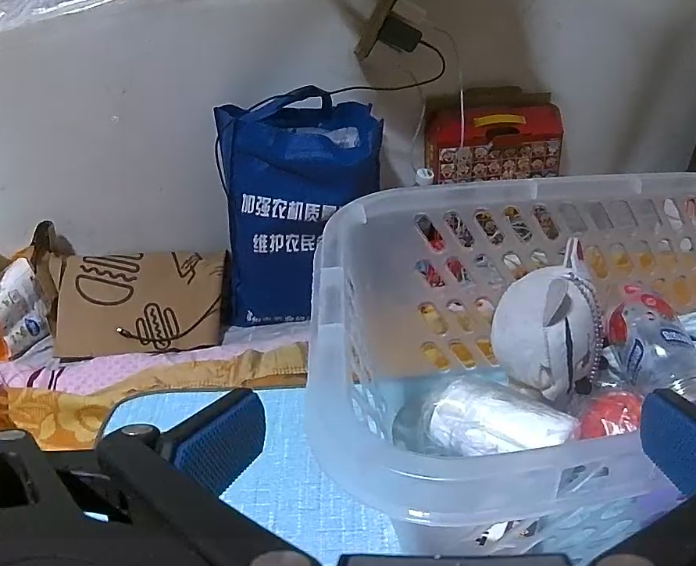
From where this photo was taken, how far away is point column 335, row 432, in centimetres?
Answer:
Roughly 18.2 cm from the viewpoint.
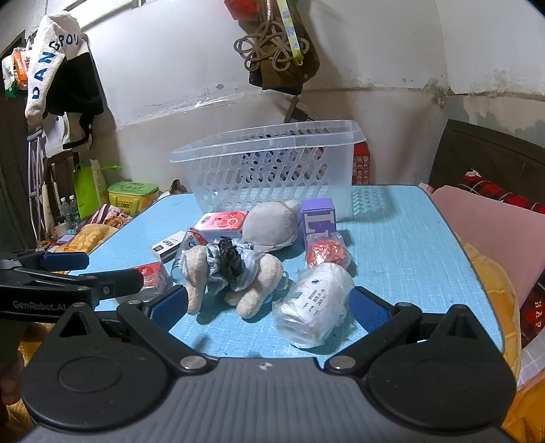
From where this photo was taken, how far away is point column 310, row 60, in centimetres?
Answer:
Roughly 79.9 cm from the viewpoint.
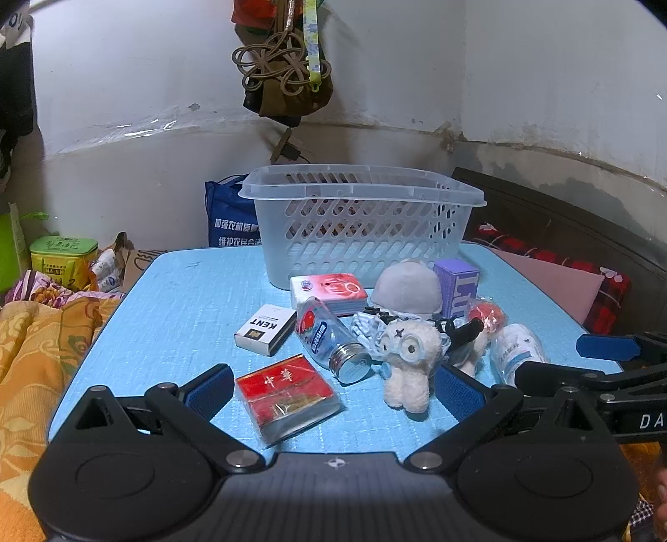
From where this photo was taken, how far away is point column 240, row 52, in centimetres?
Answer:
Roughly 68.8 cm from the viewpoint.
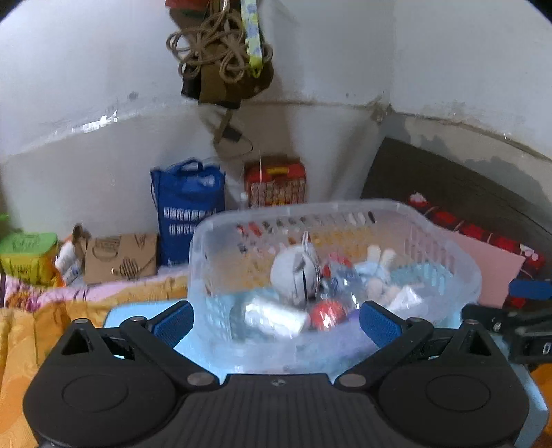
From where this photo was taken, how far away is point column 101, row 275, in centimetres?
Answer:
Roughly 78.6 cm from the viewpoint.
